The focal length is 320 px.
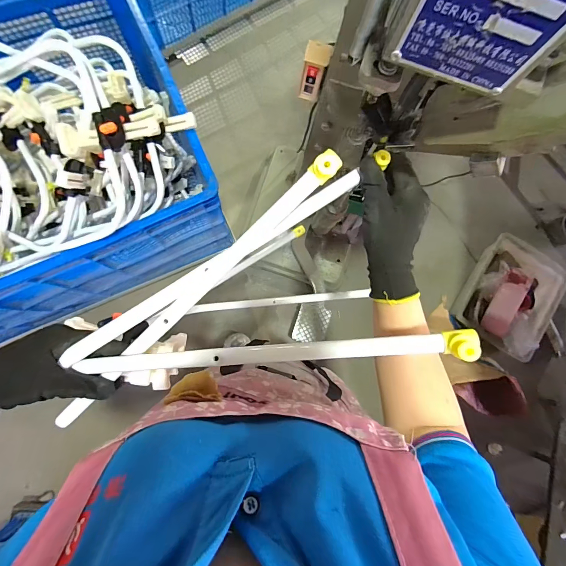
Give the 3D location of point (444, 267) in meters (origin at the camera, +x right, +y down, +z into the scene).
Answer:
(0.770, -0.073, 1.540)

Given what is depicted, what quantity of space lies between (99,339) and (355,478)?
27.1cm

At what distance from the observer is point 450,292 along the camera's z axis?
1.541 meters

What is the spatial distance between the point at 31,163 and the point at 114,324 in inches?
27.89

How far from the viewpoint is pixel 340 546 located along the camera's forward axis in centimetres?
16.9

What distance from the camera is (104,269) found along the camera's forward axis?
952 millimetres

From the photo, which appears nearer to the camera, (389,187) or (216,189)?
(389,187)

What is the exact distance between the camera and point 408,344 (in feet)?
0.929

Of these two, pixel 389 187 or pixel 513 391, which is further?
pixel 513 391

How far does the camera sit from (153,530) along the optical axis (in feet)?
0.564

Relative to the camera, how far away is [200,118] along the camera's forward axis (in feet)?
4.947

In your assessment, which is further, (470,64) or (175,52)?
(175,52)

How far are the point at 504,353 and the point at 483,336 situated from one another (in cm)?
10.4

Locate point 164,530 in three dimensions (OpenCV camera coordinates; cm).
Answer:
(-6.3, 13.2, 17.3)

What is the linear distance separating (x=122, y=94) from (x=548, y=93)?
0.871m

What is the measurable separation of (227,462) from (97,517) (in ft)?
0.245

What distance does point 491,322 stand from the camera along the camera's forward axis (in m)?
1.434

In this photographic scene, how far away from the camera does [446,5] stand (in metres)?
0.158

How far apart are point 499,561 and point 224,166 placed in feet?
5.325

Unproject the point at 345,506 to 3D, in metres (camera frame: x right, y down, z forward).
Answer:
(0.036, 0.127, 0.184)

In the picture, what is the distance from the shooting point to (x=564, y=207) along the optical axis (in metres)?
1.527

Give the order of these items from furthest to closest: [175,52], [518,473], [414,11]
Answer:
[175,52] → [518,473] → [414,11]

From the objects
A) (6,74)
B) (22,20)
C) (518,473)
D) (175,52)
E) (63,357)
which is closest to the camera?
(63,357)
